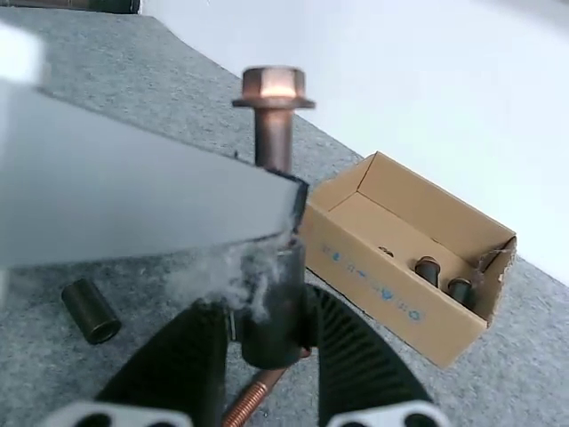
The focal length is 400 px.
Is more or less of the cardboard box near (378, 205) found on the photo's right half than on its left half?
=> More.
After a vertical flip (top swapped with bottom), which half of the image would the cardboard box near (378, 205) be in, right or left?
=> Right.
